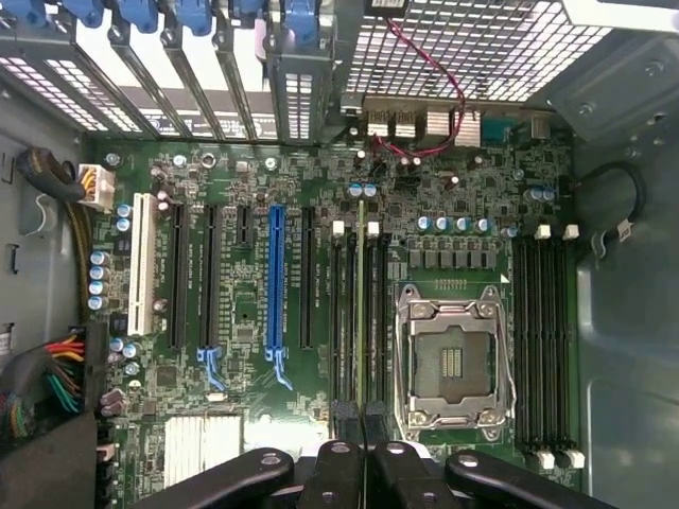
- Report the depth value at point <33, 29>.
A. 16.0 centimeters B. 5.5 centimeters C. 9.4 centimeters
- A
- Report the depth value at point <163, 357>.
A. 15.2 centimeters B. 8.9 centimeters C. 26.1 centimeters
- C
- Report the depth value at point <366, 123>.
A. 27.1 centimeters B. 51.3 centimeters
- A
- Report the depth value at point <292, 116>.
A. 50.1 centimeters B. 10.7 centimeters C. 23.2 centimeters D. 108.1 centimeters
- C
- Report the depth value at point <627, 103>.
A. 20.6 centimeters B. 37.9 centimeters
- A
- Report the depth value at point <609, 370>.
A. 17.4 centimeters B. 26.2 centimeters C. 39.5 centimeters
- B
